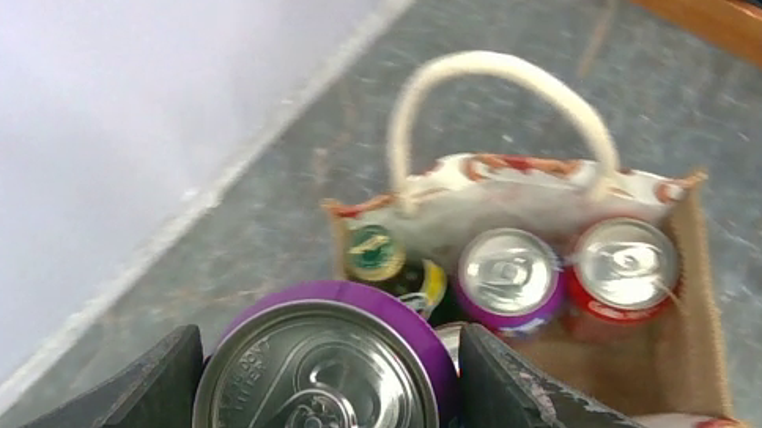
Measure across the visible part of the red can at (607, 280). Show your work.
True span ≈ 5.8 cm
Endpoints: (569, 280), (677, 280)
Apparent span = 677 - 569 = 108 px
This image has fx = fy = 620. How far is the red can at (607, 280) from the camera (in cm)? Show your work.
Distance = focal length * true span / apparent span = 620 * 5.8 / 108 = 33.3 cm
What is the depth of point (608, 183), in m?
0.342
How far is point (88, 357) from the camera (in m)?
0.550
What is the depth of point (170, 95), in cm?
45.2
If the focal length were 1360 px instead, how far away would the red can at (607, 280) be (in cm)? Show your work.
Distance = focal length * true span / apparent span = 1360 * 5.8 / 108 = 73.0 cm
